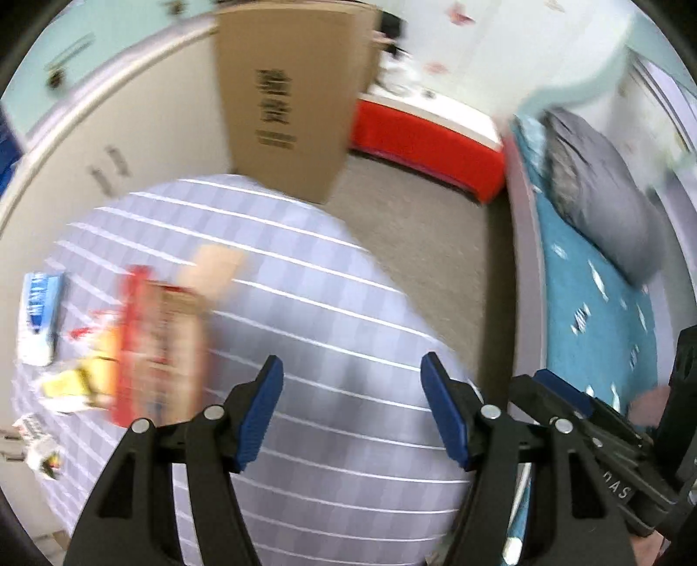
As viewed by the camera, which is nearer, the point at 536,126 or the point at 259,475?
the point at 259,475

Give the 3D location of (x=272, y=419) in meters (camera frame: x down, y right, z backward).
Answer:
(0.103, -0.063, -0.191)

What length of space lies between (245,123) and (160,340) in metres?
0.97

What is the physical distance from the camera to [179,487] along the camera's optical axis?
0.491 feet

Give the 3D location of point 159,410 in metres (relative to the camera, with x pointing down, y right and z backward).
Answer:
(0.082, -0.131, -0.134)

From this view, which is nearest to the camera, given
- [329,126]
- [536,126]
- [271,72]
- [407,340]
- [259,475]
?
[259,475]

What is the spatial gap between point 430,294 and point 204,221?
0.95 metres

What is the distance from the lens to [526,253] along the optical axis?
0.82 metres

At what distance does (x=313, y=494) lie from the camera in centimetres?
17.1

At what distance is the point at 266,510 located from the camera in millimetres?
159

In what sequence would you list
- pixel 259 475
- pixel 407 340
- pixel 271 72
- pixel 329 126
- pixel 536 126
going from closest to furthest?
pixel 259 475, pixel 407 340, pixel 271 72, pixel 329 126, pixel 536 126

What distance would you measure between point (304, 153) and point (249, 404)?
3.297 ft

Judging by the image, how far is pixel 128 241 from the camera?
8.77 inches

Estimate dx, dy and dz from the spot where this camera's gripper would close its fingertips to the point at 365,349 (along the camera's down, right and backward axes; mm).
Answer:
(15, 13, -93)

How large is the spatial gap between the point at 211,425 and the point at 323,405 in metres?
0.15

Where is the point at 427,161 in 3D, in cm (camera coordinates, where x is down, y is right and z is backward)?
(-63.4, 37.5, -116.3)

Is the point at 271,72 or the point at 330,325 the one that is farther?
the point at 271,72

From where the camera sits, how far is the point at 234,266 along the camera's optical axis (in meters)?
0.23

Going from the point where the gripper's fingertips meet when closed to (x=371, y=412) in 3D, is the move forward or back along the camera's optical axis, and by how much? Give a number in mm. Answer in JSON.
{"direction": "forward", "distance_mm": 74}

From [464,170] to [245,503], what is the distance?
140.2 cm

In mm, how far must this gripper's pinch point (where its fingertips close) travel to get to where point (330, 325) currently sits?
98

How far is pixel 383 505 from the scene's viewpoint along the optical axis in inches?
6.84

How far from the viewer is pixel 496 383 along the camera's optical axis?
95.6 centimetres

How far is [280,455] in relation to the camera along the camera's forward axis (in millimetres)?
181

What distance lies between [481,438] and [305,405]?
0.535ft

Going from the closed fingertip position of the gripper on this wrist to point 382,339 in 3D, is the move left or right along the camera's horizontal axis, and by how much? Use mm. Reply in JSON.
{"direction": "right", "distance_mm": 28}

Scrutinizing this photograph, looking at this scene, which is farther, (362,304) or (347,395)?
(362,304)
